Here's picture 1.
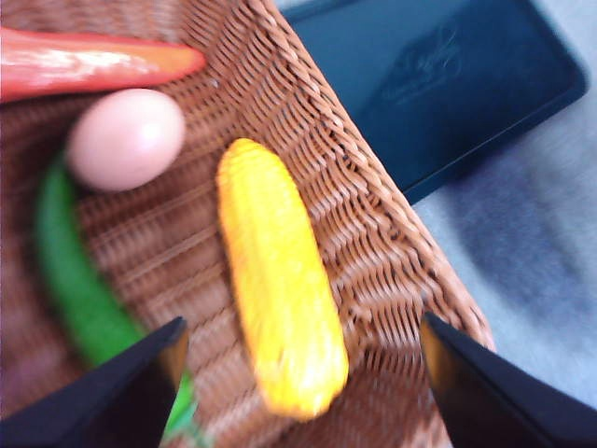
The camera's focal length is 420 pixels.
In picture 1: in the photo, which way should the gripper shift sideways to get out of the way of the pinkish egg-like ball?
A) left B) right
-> B)
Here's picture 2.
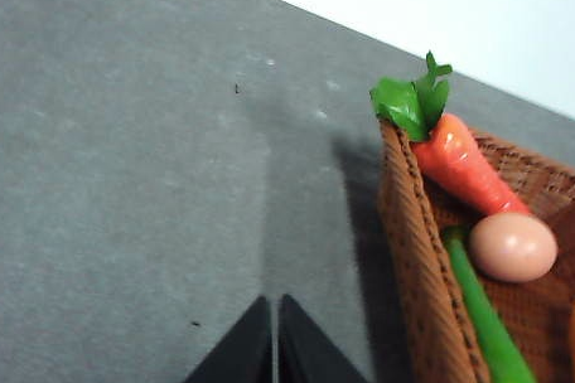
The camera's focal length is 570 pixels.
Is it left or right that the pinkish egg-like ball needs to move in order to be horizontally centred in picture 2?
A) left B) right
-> A)
